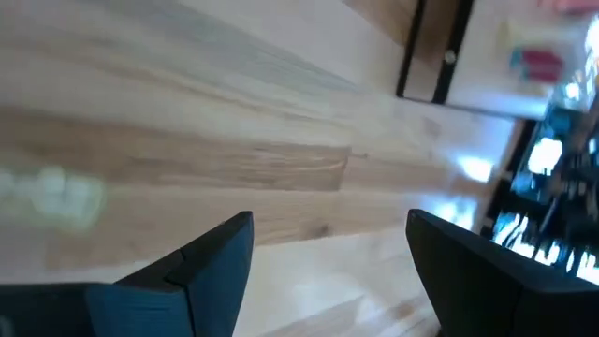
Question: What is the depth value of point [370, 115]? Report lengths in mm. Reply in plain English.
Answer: Point [370, 115] lies at roughly 256mm from the camera.

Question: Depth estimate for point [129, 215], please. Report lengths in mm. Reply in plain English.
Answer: The distance from the camera to point [129, 215] is 150mm.

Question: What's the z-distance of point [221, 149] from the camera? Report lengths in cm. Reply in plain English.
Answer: Seen from the camera, point [221, 149] lies at a depth of 17.2cm.

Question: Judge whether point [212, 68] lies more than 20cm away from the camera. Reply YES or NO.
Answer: NO

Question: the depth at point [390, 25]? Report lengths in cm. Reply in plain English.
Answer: The camera is separated from point [390, 25] by 23.6cm.

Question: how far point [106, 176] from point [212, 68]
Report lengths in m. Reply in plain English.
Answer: Point [212, 68] lies at a distance from point [106, 176] of about 0.072m.

